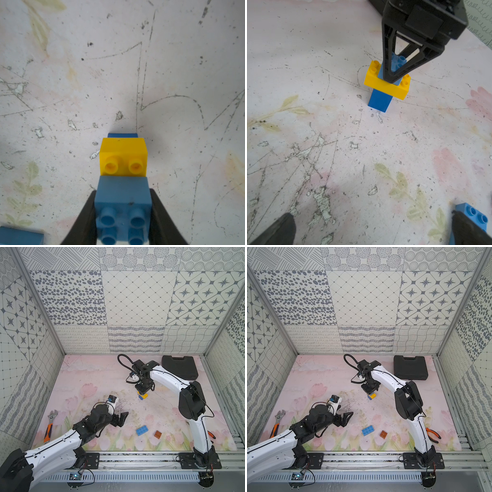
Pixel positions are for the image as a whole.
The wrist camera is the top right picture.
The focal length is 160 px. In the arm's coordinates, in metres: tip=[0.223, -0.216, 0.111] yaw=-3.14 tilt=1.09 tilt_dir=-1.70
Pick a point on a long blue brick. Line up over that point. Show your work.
Long blue brick: at (474, 214)
Going straight down, the gripper lands at: (350, 234)
Offset right in the picture ≈ 0.150 m
Offset up in the picture ≈ 0.021 m
Picture right, in the arm's axes = (cos(yaw), sin(yaw)) = (cos(-3.14), sin(-3.14)) = (-1.000, -0.002)
Picture up, in the arm's axes = (-sin(yaw), cos(yaw)) = (0.002, -1.000)
Move = offset right × picture right + offset up × picture up = 0.150 × (-1.000, -0.002) + 0.021 × (0.002, -1.000) = (-0.150, -0.021) m
Goal = tip + move = (0.223, -0.216) + (-0.150, -0.021) = (0.073, -0.237) m
Length of the move = √((-0.150)² + (-0.021)²) = 0.151 m
Lined up before the move (within 0.02 m)? 0.151 ≥ 0.02, so no
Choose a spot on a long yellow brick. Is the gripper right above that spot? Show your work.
Long yellow brick: at (386, 86)
Going straight down, the gripper lands at: (350, 234)
Offset right in the picture ≈ 0.029 m
Offset up in the picture ≈ 0.166 m
Picture right, in the arm's axes = (cos(yaw), sin(yaw)) = (cos(-3.14), sin(-3.14)) = (-1.000, -0.002)
Picture up, in the arm's axes = (-sin(yaw), cos(yaw)) = (0.002, -1.000)
Move = offset right × picture right + offset up × picture up = 0.029 × (-1.000, -0.002) + 0.166 × (0.002, -1.000) = (-0.029, -0.166) m
Goal = tip + move = (0.223, -0.216) + (-0.029, -0.166) = (0.194, -0.382) m
Length of the move = √((-0.029)² + (-0.166)²) = 0.169 m
Lined up (within 0.02 m)? 0.169 ≥ 0.02, so no
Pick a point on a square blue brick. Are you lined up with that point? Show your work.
Square blue brick: at (379, 101)
Going straight down, the gripper lands at: (350, 234)
Offset right in the picture ≈ 0.029 m
Offset up in the picture ≈ 0.169 m
Picture right, in the arm's axes = (cos(yaw), sin(yaw)) = (cos(-3.14), sin(-3.14)) = (-1.000, -0.002)
Picture up, in the arm's axes = (-sin(yaw), cos(yaw)) = (0.002, -1.000)
Move = offset right × picture right + offset up × picture up = 0.029 × (-1.000, -0.002) + 0.169 × (0.002, -1.000) = (-0.029, -0.169) m
Goal = tip + move = (0.223, -0.216) + (-0.029, -0.169) = (0.194, -0.385) m
Length of the move = √((-0.029)² + (-0.169)²) = 0.171 m
Lined up (within 0.02 m)? 0.171 ≥ 0.02, so no
